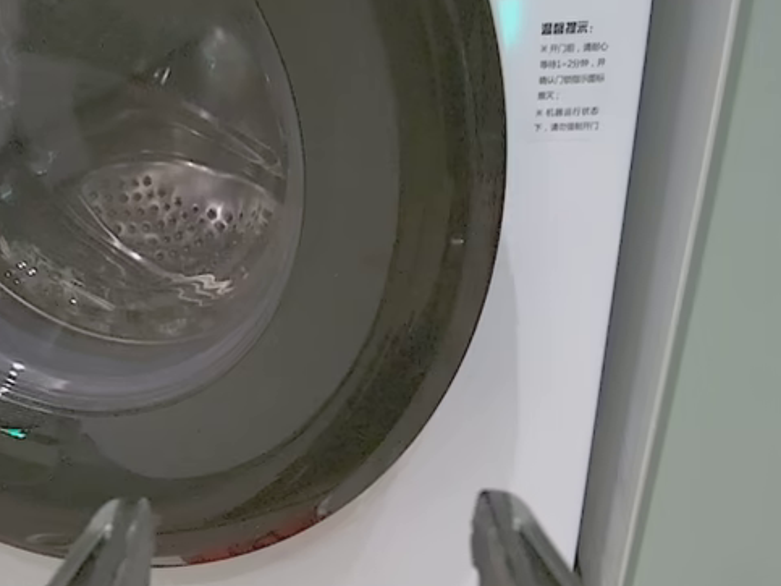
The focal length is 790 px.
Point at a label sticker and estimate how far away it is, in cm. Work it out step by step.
Location: (568, 47)
Edge pixels: (568, 138), (573, 20)
Apparent size = √((573 - 568)² + (138 - 20)²) = 118 px
Physical size ≈ 5.1 cm
Distance from the camera = focal length · physical size / apparent size = 790 · 5.1 / 118 = 34.1 cm
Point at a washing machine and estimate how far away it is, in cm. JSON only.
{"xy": [101, 109], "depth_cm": 42.6}
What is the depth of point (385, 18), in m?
0.32
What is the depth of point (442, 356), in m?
0.39
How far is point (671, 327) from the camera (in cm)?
42.3
